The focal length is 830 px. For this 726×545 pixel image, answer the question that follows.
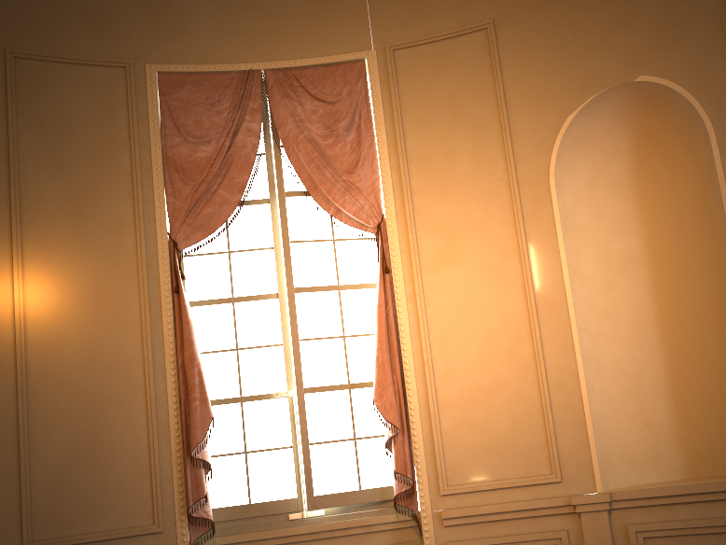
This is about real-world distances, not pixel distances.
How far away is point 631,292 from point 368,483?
6.42 ft

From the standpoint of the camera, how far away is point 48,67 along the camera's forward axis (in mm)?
5081

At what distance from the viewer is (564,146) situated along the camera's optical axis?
4870 mm

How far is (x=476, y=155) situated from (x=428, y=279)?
0.81m

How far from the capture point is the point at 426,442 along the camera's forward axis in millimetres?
4771

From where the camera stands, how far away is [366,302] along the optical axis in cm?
522

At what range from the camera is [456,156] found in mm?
5070

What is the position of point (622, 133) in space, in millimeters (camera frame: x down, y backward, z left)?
(-843, -4964, -1578)

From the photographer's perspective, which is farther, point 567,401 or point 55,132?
point 55,132

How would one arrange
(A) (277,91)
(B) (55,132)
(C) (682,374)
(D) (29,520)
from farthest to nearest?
1. (A) (277,91)
2. (B) (55,132)
3. (C) (682,374)
4. (D) (29,520)

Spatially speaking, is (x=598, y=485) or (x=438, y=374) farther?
(x=438, y=374)

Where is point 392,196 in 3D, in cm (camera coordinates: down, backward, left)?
(-47, -512, -18)

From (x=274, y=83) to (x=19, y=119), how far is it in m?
1.50

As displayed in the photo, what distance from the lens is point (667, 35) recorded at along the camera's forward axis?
14.9 feet

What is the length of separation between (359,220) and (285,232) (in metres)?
0.48

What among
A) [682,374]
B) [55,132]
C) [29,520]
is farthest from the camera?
[55,132]

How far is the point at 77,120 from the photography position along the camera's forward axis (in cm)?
506

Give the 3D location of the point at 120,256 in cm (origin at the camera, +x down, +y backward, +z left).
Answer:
(-9, -494, 140)

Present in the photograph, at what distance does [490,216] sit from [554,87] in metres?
0.85

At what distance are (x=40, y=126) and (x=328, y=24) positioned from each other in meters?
1.85

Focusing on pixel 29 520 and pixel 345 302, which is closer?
pixel 29 520

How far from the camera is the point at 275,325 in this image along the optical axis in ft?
17.1

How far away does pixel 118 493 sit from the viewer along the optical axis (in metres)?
4.60
